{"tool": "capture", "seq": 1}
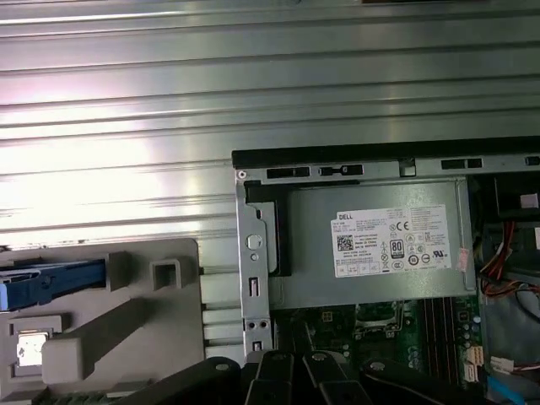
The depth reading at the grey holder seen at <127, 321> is 32.1 cm.
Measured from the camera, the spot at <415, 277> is 21.8 cm away.
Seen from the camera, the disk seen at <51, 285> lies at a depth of 24.6 cm.
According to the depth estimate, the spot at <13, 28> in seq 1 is 38.1 cm from the camera.
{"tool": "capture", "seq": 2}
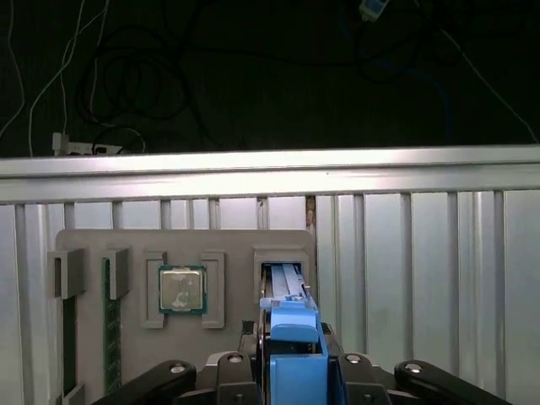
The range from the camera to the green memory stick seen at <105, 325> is 25.1 cm.
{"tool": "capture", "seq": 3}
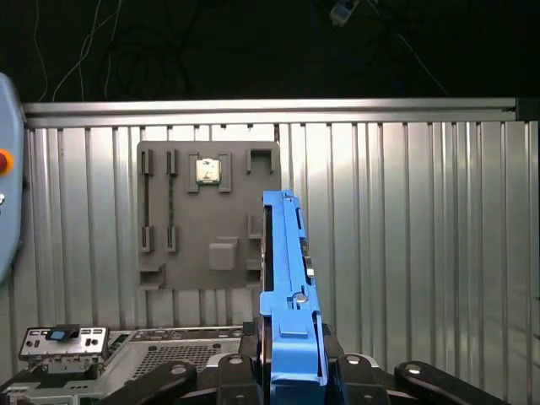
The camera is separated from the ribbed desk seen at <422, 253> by 52.0 cm.
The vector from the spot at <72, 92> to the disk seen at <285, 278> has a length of 147.7 cm.
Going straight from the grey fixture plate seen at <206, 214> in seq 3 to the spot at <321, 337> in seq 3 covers 38.7 cm.
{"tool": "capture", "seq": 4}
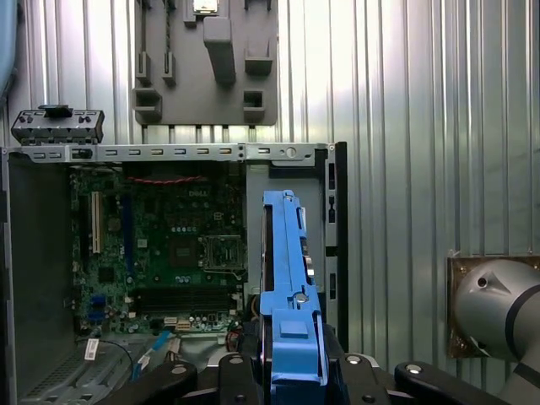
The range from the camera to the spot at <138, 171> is 33.3 cm.
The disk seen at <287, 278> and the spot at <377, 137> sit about 41.5 cm from each other.
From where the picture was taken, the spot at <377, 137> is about 51.1 cm away.
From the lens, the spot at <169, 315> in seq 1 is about 36.2 cm away.
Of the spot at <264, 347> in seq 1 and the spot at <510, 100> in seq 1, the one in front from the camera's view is the spot at <264, 347> in seq 1.
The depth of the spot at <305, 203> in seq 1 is 21.7 cm.
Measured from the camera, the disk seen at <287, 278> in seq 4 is 15.3 cm away.
